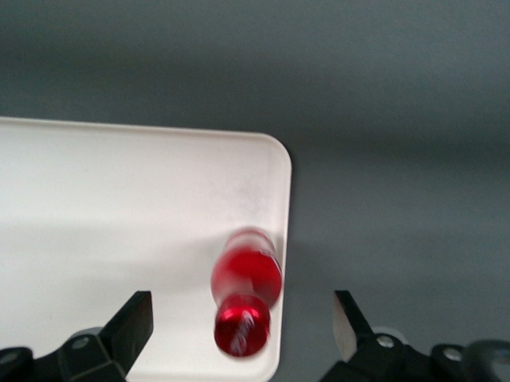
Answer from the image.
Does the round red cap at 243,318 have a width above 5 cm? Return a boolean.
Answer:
False
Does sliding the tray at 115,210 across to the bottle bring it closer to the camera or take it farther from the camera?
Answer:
Closer.
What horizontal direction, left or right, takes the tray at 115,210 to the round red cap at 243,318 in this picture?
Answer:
Right.
